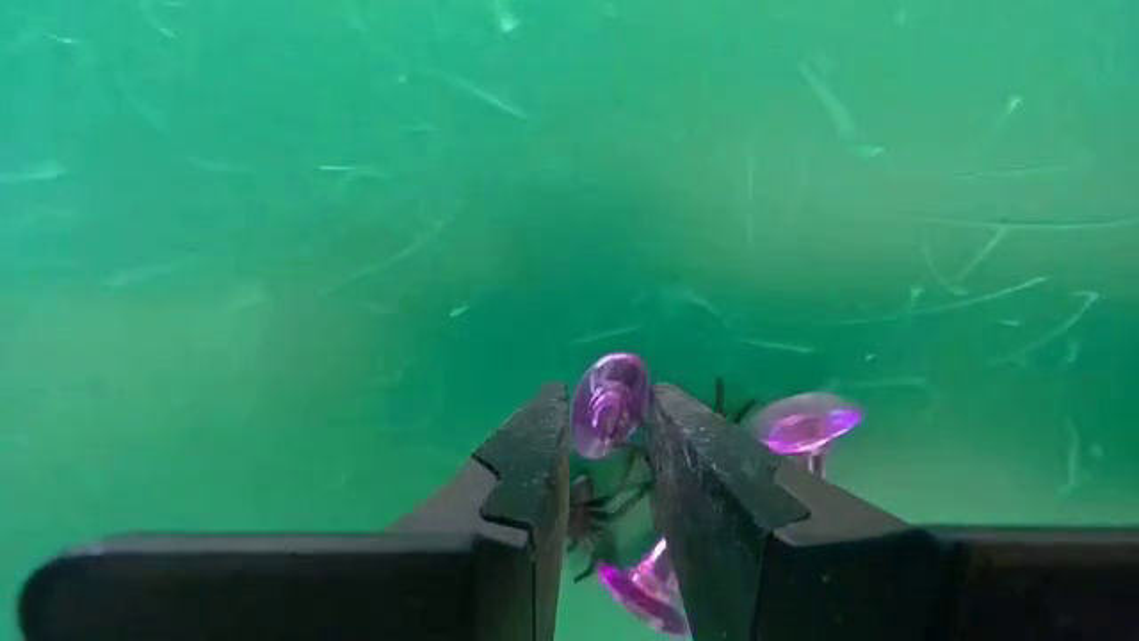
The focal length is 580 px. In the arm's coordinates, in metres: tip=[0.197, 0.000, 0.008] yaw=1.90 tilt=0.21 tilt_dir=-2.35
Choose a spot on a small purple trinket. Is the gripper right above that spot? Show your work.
Small purple trinket: at (607, 401)
Where the gripper would land: (623, 392)
Gap right in the picture ≈ -0.004 m
Gap up in the picture ≈ -0.002 m
Picture right, in the arm's axes = (cos(yaw), sin(yaw)) = (cos(1.90), sin(1.90)) = (-0.323, 0.946)
Picture up, in the arm's axes = (-sin(yaw), cos(yaw)) = (-0.946, -0.323)
Move = gap right × picture right + gap up × picture up = -0.004 × (-0.323, 0.946) + (-0.002) × (-0.946, -0.323) = (0.003, -0.003) m
New position = tip + move = (0.197, 0.000) + (0.003, -0.003) = (0.200, -0.003) m
Length of the move = √(0.003² + (-0.003)²) = 0.004 m
Lined up (within 0.02 m)? 0.004 < 0.02, so yes
